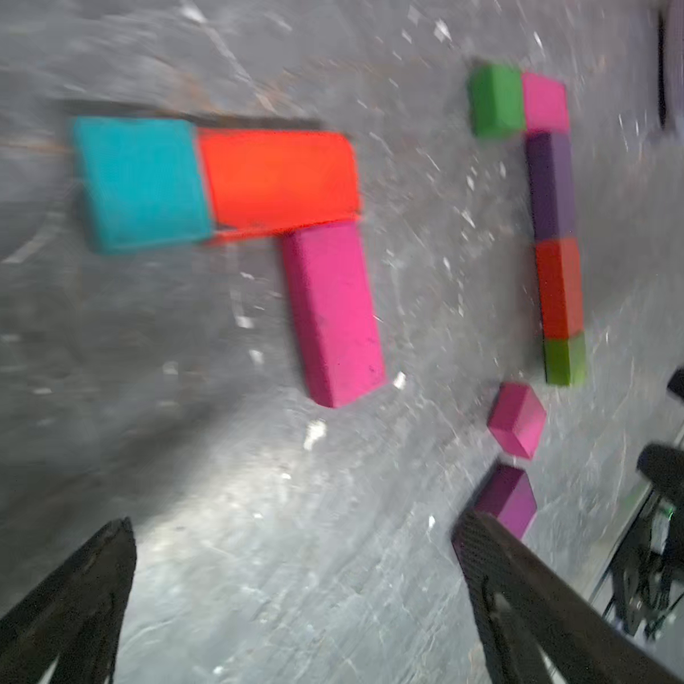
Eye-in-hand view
Question: Of the green end block @ (496, 96) and the plum-coloured block @ (321, 250), which is a longer way from the camera? Use a full sentence.
Answer: As for the green end block @ (496, 96) and the plum-coloured block @ (321, 250), the farther away is the green end block.

Question: Can you estimate how long the plum-coloured block @ (321, 250) is? Use a full sentence.
Answer: Physically, the plum-coloured block @ (321, 250) is about 6.1 cm in length.

Question: What does the plum-coloured block @ (321, 250) measure across? Use a full sentence.
Answer: To grasp the plum-coloured block @ (321, 250), the gripper must open about 3.1 cm.

Question: Could you tell me the width of the pink square block @ (515, 423)? Use a full sentence.
Answer: Width-wise, the pink square block @ (515, 423) comes in at 3.2 cm.

Question: Please work out how wide the green end block @ (496, 96) is. Use a full sentence.
Answer: For the green end block @ (496, 96), the width is 3.0 cm.

